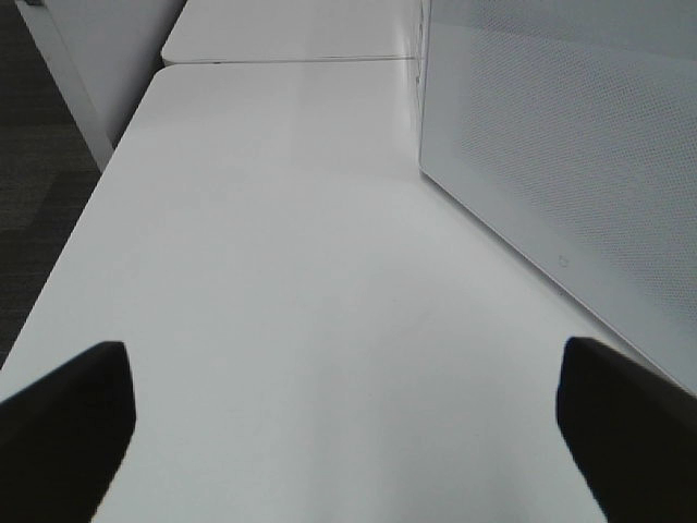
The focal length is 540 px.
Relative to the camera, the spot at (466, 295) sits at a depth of 42.4 cm.
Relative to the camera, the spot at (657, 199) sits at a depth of 30.8 cm.
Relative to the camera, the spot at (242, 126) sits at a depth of 59.7 cm.
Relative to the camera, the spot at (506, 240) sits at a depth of 45.0 cm.
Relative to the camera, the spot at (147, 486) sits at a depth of 34.1 cm.
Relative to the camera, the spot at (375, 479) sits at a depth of 33.4 cm.
